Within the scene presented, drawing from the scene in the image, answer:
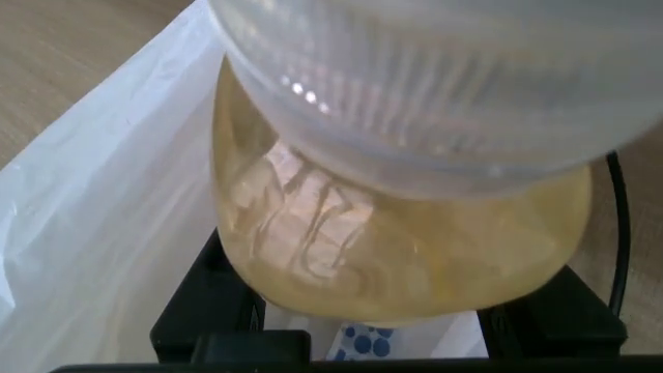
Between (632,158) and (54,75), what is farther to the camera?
(54,75)

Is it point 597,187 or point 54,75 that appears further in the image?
point 54,75

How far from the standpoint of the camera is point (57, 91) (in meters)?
0.28

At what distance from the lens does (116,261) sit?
203 mm

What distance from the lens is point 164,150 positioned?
23.9 cm

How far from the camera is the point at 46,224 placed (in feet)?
0.72

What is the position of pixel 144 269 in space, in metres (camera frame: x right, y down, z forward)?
(-0.110, 0.050, 0.199)

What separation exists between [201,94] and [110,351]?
179 mm

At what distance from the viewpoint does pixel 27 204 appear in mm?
228

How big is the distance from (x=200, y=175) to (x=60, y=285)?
0.10 meters

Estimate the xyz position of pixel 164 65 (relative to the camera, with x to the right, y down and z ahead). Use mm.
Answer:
(-138, -99, 280)

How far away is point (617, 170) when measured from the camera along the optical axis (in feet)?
0.66

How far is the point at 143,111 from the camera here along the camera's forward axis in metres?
0.26

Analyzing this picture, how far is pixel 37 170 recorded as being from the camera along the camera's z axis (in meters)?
0.24

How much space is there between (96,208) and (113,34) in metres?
0.18

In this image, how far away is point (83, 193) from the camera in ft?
0.75

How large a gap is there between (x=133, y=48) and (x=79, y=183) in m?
0.14

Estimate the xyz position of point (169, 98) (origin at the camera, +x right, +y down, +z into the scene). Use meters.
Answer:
(-0.125, -0.067, 0.262)

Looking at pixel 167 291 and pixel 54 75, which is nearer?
pixel 167 291

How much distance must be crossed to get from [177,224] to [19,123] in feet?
0.57

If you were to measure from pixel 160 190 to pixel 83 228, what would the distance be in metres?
0.05
